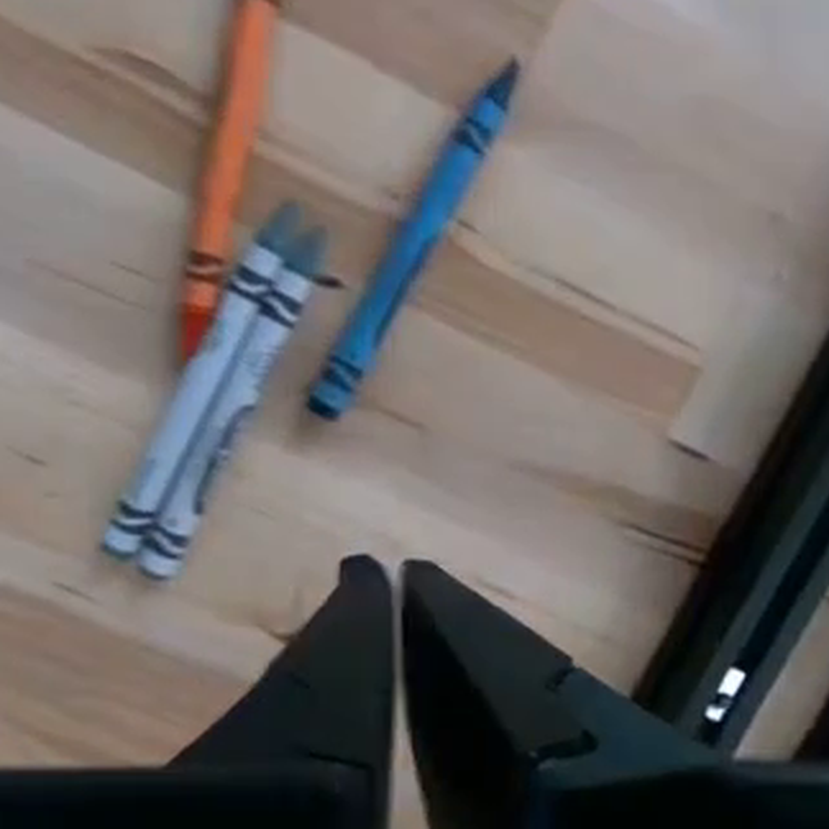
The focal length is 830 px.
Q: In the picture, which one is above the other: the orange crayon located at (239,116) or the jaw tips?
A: The orange crayon located at (239,116).
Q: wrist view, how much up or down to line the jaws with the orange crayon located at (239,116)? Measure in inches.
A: Up by 2.4 in.
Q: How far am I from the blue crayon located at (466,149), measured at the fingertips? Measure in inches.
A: Roughly 4.8 in.
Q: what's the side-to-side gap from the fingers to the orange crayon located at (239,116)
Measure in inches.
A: Left by 1.2 in.
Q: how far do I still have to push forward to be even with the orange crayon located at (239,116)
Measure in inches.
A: Roughly 3.9 in.
